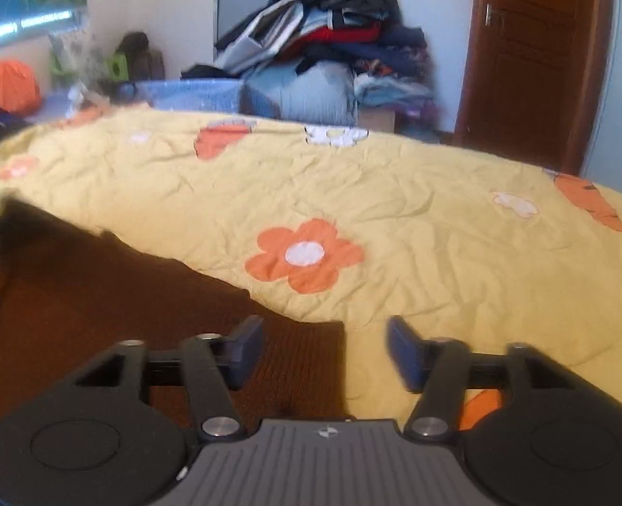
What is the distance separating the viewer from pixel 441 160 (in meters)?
0.462

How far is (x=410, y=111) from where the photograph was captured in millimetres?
1835

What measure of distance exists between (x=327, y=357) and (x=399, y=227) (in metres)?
0.166

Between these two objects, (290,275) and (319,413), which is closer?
(319,413)

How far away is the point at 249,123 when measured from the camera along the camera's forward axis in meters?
0.589

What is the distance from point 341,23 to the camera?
1.503 m

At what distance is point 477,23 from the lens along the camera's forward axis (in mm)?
1666

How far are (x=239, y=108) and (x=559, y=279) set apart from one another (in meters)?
0.827

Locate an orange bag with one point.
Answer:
[12,85]

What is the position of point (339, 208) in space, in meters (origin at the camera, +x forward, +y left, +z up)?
(0.356, -0.028, 0.044)

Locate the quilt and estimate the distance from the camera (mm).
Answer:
(427, 216), 345 mm

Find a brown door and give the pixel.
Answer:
(532, 35)

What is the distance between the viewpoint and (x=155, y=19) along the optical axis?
2224mm

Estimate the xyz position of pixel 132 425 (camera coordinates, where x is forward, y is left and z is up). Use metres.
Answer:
(0.054, 0.033, -0.032)

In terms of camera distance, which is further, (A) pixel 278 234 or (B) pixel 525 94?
(B) pixel 525 94

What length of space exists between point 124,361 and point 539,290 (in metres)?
0.294

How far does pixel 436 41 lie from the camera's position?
71.89 inches

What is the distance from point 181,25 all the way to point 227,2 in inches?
18.09

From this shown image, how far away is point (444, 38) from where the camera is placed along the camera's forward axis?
179.5 cm

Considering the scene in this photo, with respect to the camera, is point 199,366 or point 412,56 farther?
point 412,56
